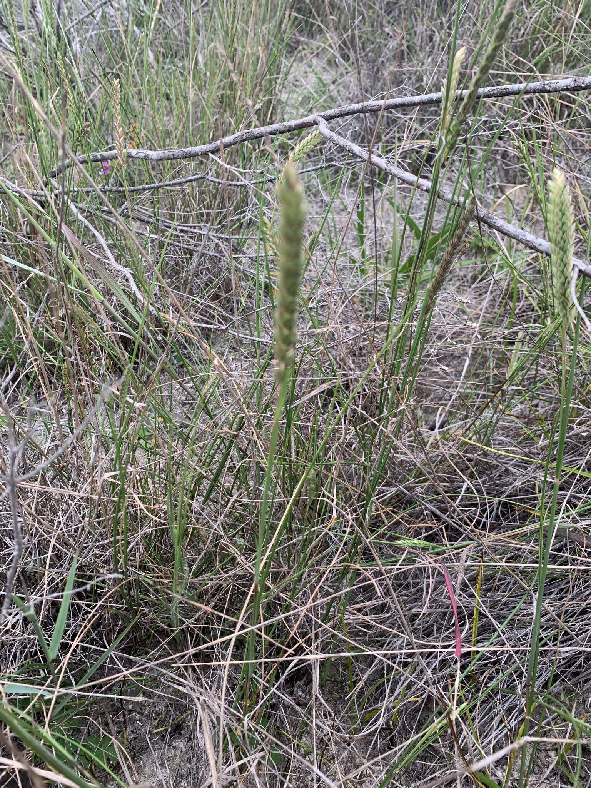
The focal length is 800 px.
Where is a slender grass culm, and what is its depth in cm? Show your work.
Pixel: (562, 423)
Edges: (519, 787), (562, 172)
Size in pixels = √((562 - 519)² + (787 - 172)²) = 617 px
Actual size ≈ 33.0 cm
Depth = focal length · actual size / size in pixels = 800 · 33.0 / 617 = 42.8 cm
